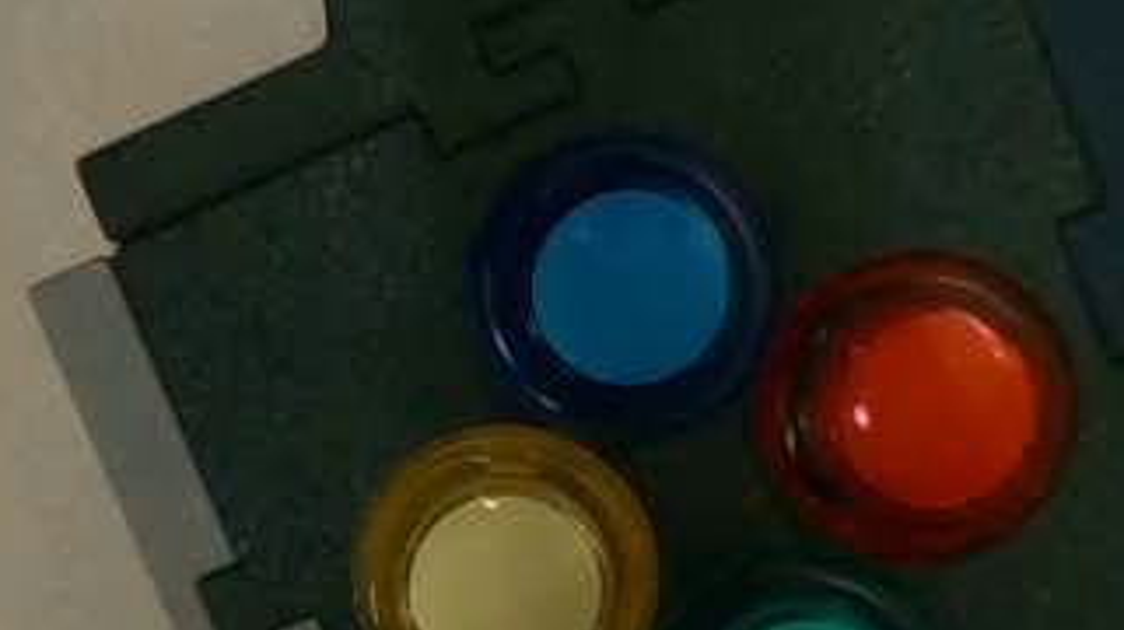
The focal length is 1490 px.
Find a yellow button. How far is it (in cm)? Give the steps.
Location: (509, 565)
Edge pixels: (351, 560), (655, 546)
Size in the image = sqrt((655 - 351)^2 + (560 - 546)^2) = 304 px
Actual size ≈ 3.2 cm
Depth = focal length * actual size / size in the image = 1490 * 3.2 / 304 = 15.7 cm
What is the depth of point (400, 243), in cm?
15.9
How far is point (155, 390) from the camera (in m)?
0.163
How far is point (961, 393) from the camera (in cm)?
14.8
